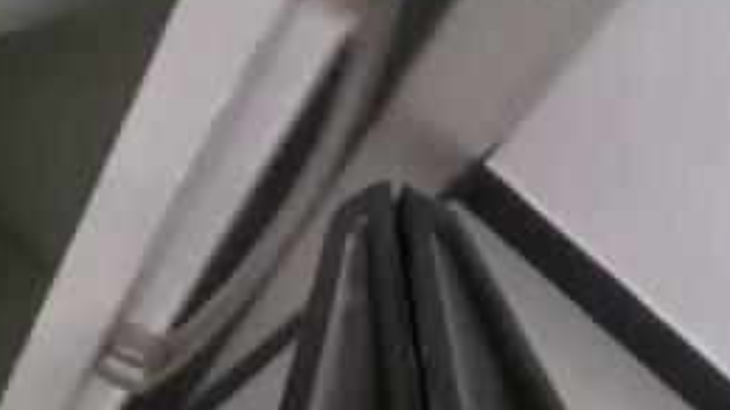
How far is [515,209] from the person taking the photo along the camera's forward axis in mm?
1205

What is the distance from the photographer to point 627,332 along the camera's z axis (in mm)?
1200

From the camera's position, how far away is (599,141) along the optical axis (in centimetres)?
113.6

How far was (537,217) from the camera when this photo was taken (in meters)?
1.197

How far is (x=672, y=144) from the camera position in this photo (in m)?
1.103

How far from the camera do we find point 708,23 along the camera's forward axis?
103.8 cm

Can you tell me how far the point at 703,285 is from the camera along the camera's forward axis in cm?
114.6

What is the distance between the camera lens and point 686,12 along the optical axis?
1.043 m

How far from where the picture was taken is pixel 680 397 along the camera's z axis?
1.195 metres
